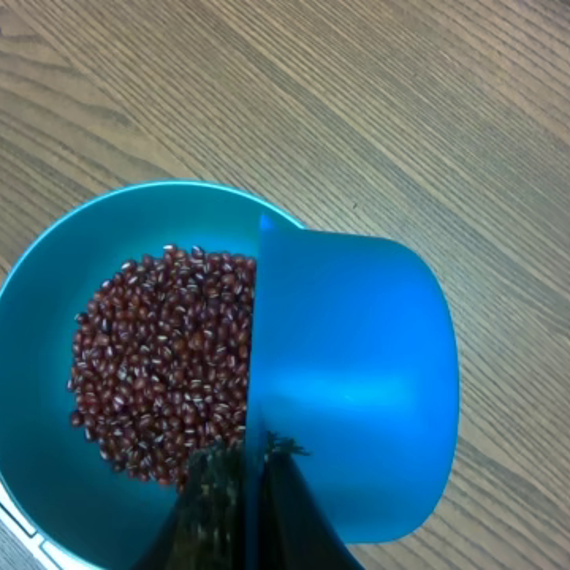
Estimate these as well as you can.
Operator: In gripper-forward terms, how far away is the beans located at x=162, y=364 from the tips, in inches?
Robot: About 5.9 in along the axis.
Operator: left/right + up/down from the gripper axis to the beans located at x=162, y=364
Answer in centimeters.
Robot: Go 5.1 cm left and 7.6 cm down.
